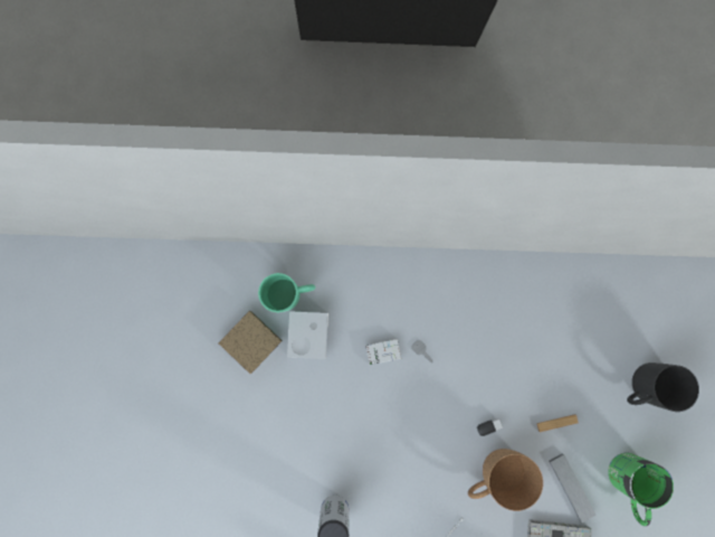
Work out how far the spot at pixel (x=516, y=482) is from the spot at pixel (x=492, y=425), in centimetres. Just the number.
12.1
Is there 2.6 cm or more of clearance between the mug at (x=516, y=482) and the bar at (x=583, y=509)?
Yep
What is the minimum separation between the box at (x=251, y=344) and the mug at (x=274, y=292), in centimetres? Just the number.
3.1
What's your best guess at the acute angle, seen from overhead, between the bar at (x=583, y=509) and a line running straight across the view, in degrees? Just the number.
63
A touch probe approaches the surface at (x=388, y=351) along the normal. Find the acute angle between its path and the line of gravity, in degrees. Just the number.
0
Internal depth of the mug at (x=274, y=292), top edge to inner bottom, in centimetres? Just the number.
8.0
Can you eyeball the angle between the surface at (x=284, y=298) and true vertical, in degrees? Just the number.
90
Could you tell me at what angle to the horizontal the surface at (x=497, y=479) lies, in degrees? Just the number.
0
